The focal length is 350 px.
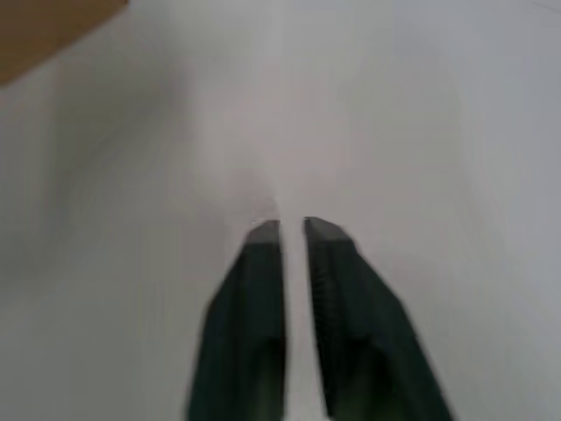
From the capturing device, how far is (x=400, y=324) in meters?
0.063

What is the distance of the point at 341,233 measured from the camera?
3.10 inches

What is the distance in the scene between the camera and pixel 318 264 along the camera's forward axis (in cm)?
7.4

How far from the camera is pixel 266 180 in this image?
0.135 metres

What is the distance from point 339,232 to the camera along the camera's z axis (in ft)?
0.258

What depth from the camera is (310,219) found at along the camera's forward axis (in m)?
0.091

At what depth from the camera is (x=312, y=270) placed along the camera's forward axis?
78mm
